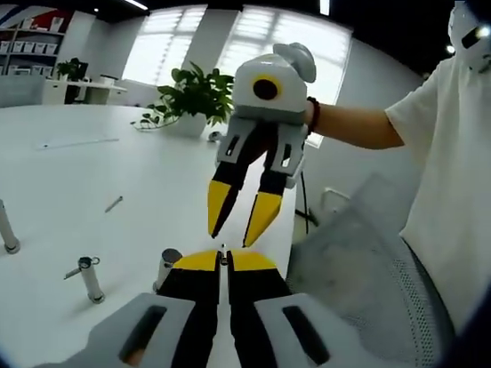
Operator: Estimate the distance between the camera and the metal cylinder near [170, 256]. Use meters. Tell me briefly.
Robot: The depth is 0.152 meters.
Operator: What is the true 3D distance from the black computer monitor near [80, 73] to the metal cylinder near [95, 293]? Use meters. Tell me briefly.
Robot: Straight line: 3.842 meters.
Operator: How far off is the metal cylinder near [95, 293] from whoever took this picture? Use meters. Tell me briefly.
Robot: It's about 0.119 meters away.
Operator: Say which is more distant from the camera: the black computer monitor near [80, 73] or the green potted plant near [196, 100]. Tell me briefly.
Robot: The black computer monitor is more distant.
